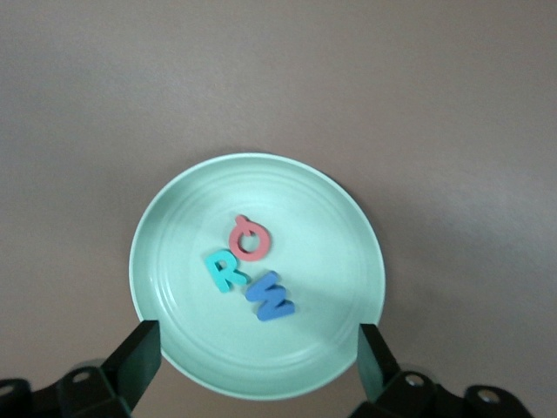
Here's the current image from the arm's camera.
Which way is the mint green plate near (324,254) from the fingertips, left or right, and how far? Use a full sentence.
The side-to-side move that centers the gripper on the mint green plate near (324,254) is 45 mm right.

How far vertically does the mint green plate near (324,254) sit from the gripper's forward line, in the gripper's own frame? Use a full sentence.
The TCP, moving up or down in the tool frame to center on the mint green plate near (324,254), needs to go 19 mm up.

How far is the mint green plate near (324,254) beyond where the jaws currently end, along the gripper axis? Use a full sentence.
The axial distance from the jaws to the mint green plate near (324,254) is 110 mm.

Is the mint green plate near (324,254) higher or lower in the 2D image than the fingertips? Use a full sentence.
The mint green plate near (324,254) is higher in the 2D image.

